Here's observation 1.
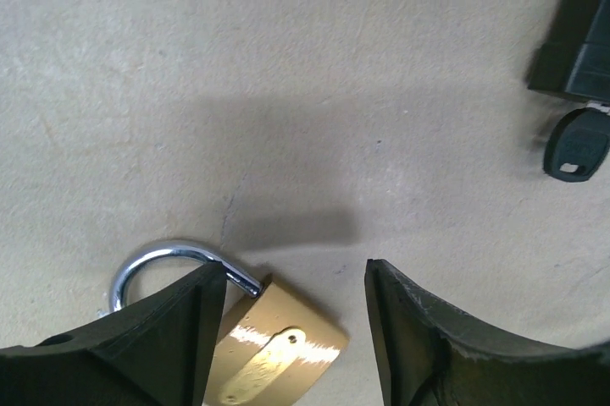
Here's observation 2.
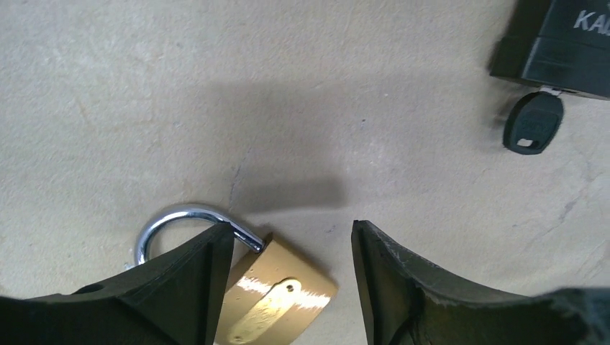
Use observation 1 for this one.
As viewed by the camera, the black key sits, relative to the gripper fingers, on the right.
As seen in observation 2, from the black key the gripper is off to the left.
